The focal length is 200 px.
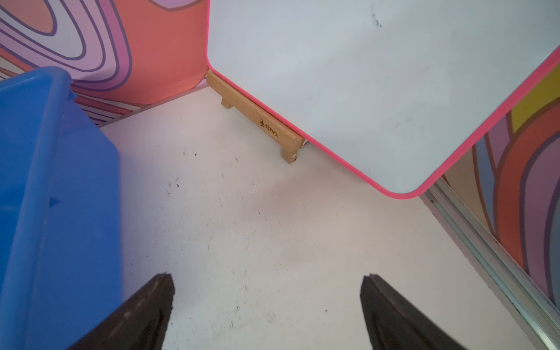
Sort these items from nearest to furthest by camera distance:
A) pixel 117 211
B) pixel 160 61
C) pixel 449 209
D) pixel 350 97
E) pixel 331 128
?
pixel 350 97, pixel 331 128, pixel 449 209, pixel 117 211, pixel 160 61

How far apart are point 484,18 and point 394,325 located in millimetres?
179

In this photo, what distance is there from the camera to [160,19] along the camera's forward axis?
32.7 centimetres

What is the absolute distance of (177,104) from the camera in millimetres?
382

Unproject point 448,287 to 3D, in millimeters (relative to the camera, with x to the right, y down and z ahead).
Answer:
(186, 110, 205)

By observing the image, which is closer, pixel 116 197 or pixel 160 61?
pixel 116 197

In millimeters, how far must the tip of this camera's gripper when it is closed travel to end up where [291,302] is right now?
147

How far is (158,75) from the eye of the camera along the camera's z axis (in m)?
0.387

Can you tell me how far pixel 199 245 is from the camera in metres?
0.256

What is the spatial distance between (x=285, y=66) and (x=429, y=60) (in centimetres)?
14.0

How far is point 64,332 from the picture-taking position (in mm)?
148

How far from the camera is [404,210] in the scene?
0.244 metres

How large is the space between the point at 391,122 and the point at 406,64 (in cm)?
4.4

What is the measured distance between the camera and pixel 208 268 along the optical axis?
0.795 ft

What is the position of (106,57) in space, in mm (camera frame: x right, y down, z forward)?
(-286, -190, 340)

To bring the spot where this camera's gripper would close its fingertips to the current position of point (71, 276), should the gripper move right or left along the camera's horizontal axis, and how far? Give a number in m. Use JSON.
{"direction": "left", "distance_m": 0.174}

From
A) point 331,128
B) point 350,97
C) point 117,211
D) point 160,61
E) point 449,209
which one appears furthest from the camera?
point 160,61

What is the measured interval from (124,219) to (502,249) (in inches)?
19.29

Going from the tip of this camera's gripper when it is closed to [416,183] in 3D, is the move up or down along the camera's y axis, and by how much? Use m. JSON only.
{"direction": "up", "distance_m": 0.043}

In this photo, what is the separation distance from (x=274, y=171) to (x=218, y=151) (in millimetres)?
99

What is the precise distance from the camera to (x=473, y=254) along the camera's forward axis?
227mm

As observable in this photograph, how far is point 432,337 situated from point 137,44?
1.560ft

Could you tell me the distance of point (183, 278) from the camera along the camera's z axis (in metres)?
0.241

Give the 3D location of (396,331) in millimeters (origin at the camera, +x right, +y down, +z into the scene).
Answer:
(47, 54, 72)

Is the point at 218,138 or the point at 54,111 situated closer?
the point at 54,111

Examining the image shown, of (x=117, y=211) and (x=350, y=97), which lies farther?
(x=117, y=211)

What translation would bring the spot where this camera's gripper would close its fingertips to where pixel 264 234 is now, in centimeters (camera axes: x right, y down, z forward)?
(-0.8, 2.0, 15.7)
